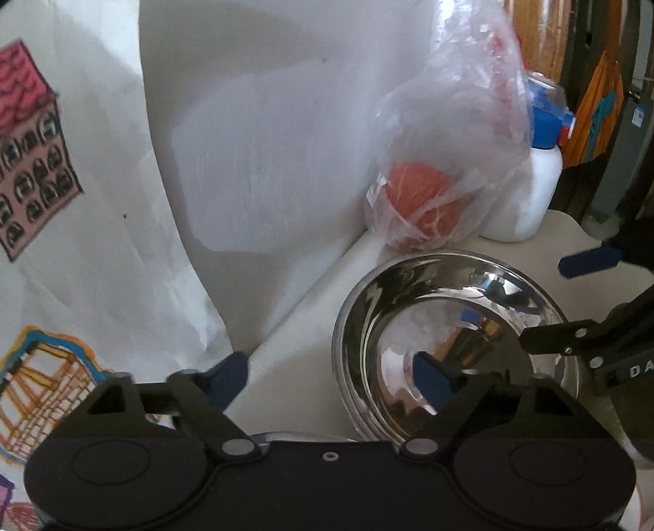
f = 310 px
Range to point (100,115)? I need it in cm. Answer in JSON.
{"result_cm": 7.3}
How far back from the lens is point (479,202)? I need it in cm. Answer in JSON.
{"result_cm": 20.8}
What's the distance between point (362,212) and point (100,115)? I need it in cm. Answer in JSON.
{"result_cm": 21.6}
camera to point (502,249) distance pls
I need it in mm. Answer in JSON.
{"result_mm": 263}
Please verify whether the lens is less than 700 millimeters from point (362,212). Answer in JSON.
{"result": true}
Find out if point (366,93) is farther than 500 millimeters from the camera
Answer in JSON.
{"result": false}
